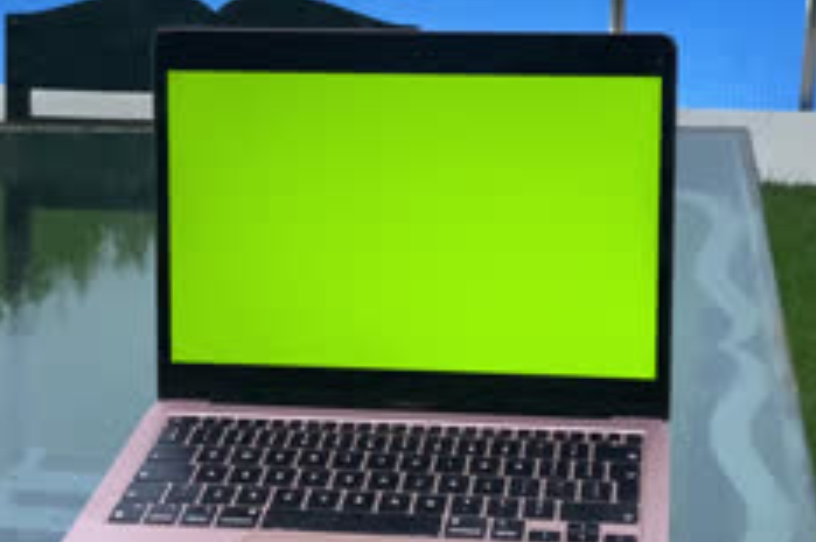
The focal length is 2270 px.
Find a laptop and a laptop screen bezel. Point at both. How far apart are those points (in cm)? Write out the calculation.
Laptop: pixel (393, 358), depth ≈ 131.5 cm
Laptop screen bezel: pixel (418, 64), depth ≈ 130.2 cm
Difference across the image ≈ 17.0 cm
Depth difference = 131.5 - 130.2 = 1.3 cm
Distance = √(difference across the image² + depth difference²) = √(17.0² + 1.3²) = 17.0 cm
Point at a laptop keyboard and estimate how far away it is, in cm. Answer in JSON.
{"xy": [390, 480], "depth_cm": 124.0}
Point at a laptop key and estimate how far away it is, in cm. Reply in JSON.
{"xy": [351, 522], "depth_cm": 120.5}
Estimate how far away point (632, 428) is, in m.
1.293
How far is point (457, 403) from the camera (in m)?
1.309
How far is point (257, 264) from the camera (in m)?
1.320
